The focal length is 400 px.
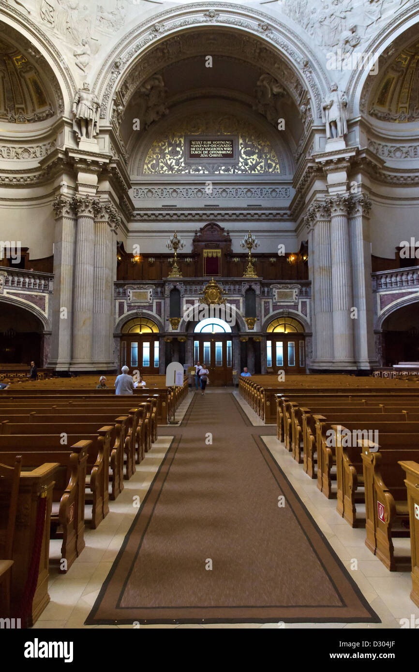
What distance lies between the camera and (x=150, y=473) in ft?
19.5

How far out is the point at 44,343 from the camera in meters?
19.1

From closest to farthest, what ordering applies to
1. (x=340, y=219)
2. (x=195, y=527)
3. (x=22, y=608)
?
(x=22, y=608)
(x=195, y=527)
(x=340, y=219)

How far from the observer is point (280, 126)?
25812 mm

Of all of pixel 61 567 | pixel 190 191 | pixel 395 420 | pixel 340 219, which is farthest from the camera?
pixel 190 191

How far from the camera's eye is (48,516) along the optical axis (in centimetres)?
294

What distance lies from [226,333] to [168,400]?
472 inches

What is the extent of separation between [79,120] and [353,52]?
1345 cm

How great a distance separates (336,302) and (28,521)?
18.0 meters

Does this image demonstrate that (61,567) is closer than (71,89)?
Yes

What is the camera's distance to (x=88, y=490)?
4.98 meters

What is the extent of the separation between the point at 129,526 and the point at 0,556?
1686mm

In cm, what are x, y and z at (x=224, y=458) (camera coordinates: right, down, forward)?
(24, 203, 668)

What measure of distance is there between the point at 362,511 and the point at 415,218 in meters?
21.5

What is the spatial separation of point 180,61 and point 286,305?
1521 cm

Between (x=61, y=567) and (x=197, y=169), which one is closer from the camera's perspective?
(x=61, y=567)

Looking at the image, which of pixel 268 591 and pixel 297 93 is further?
pixel 297 93

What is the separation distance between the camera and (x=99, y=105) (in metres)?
19.3

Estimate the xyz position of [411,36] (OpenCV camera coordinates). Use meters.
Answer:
(9.42, -13.96, 18.84)

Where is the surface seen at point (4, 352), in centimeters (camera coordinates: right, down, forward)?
(-1051, 83, 2072)

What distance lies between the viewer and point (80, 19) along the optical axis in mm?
19312

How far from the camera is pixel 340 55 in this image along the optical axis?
19.6m

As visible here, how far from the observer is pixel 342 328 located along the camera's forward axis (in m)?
18.6
